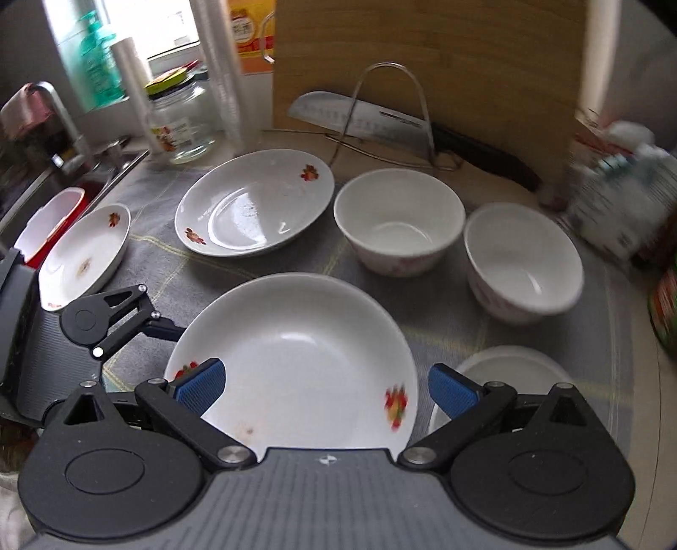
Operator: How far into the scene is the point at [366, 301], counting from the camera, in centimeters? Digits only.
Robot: 22.7
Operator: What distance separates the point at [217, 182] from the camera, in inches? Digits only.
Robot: 14.3
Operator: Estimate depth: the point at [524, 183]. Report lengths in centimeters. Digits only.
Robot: 26.4
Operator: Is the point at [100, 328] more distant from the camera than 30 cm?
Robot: no
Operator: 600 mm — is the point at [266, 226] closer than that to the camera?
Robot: yes
